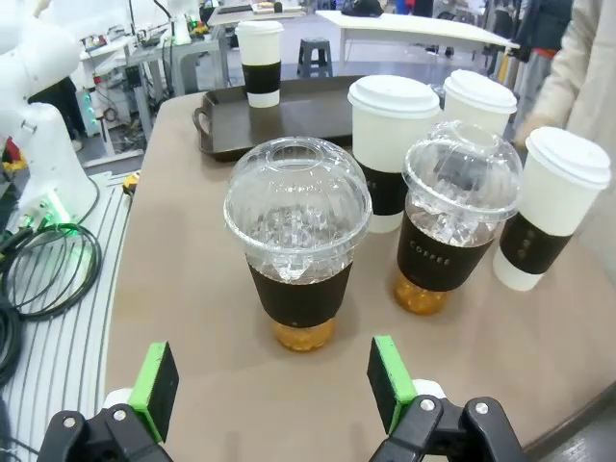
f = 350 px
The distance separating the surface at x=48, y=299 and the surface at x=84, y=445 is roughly 59.2 cm.
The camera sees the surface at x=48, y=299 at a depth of 49.4 cm.
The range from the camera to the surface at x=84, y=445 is 6.7 cm.
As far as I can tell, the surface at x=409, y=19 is 182.3 cm from the camera.
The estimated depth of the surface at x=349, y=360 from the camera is 28.8 cm.
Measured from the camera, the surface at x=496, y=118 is 32.2 cm away.
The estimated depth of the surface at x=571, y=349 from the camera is 27.5 cm.
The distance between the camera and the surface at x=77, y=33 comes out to 150.2 cm.
